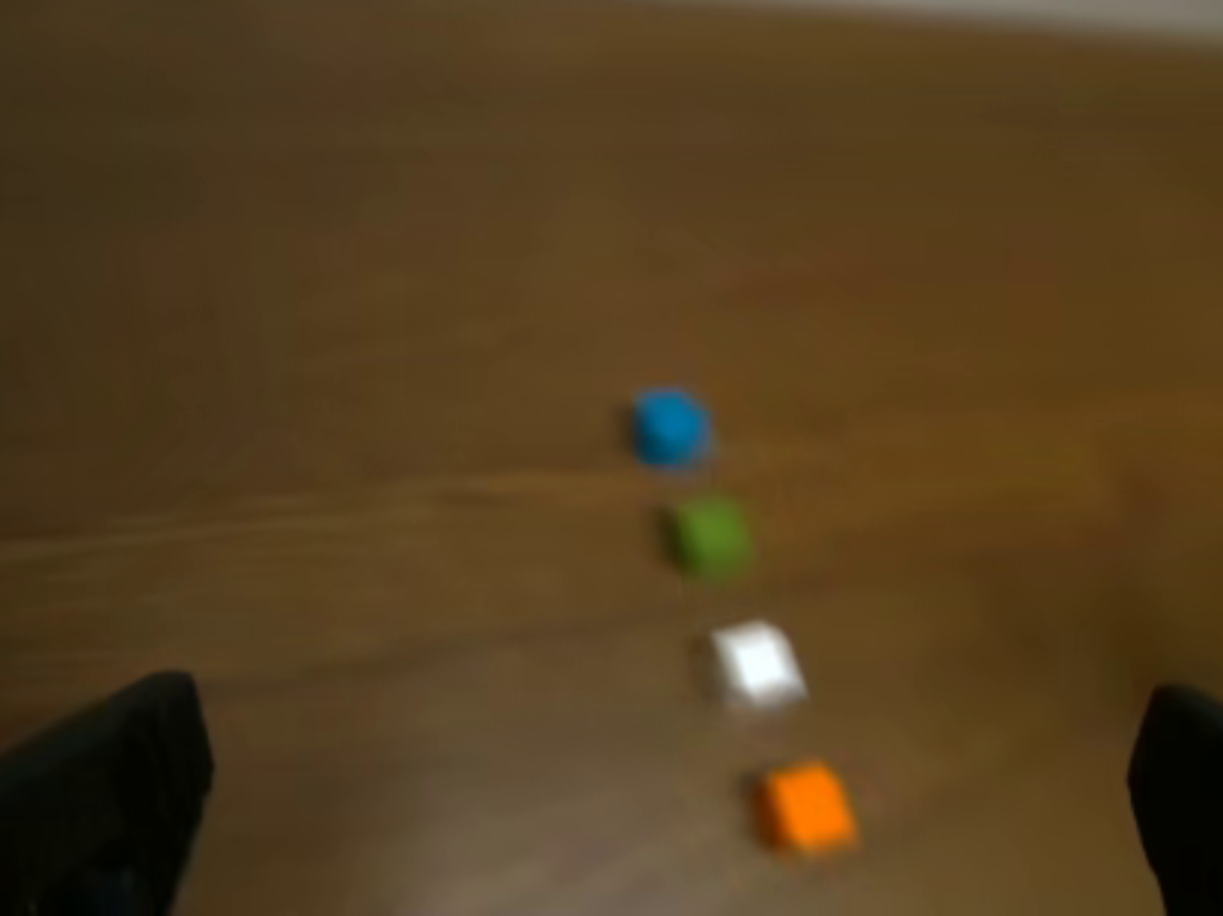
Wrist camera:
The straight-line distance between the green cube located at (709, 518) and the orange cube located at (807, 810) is 13 cm.
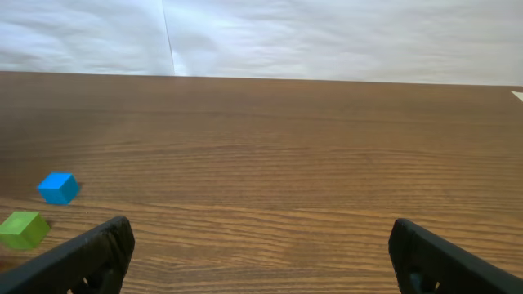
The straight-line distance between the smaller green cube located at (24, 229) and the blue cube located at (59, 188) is 5 cm.
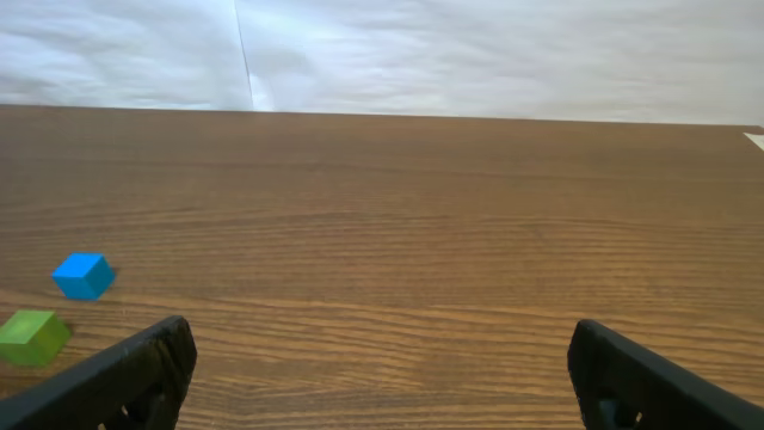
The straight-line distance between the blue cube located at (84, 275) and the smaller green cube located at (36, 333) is 5 cm.
